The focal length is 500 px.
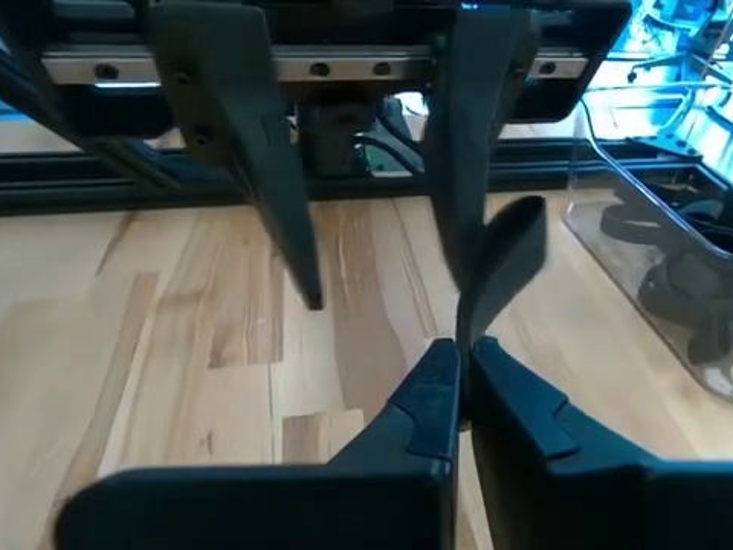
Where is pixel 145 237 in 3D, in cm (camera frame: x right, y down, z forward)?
(-17.1, -2.9, 40.7)

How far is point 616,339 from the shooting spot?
31.6 centimetres

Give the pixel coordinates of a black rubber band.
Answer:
(501,274)

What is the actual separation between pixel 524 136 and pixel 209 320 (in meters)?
0.37

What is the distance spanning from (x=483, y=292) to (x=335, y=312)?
0.23 meters

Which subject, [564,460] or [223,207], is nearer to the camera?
[564,460]

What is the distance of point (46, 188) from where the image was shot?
1.413ft

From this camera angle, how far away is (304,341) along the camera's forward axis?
321 millimetres

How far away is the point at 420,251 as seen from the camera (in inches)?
15.45

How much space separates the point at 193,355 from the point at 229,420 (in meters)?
0.06

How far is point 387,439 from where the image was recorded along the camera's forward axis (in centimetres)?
6.3

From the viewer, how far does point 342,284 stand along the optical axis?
14.27 inches

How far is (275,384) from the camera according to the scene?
0.29 meters

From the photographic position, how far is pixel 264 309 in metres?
0.34

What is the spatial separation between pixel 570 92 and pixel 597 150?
19.4 cm

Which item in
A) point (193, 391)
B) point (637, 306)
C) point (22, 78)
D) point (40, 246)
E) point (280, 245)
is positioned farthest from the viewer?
point (40, 246)

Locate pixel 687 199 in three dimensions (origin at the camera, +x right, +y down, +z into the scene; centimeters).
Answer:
(28.6, -6.7, 41.1)

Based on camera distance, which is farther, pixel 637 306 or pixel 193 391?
pixel 637 306
